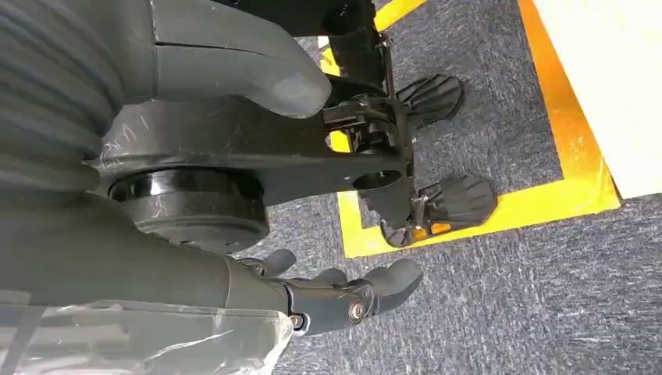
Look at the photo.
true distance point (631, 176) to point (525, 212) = 16.9 cm
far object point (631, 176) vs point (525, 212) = point (525, 212)
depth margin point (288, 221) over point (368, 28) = 41.2 cm
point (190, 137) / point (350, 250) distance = 49.2 cm
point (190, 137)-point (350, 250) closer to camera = point (190, 137)
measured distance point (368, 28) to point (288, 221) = 50.0 cm
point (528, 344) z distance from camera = 46.0 cm
